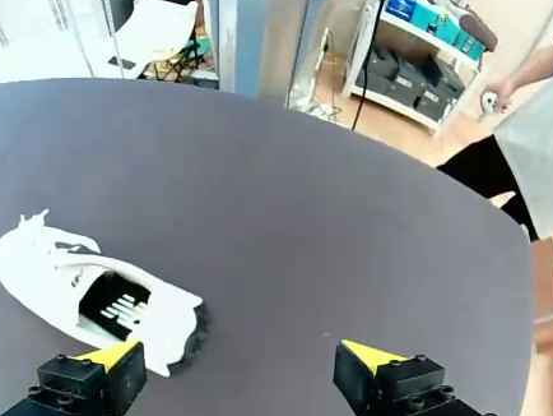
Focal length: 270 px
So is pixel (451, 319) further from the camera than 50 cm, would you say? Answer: No
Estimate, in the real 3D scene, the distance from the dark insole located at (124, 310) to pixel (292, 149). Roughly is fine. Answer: I'd say 31 cm.
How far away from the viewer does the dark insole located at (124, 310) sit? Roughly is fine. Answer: 21 cm, roughly.
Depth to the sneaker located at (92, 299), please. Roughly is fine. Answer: I'd say 21 cm.
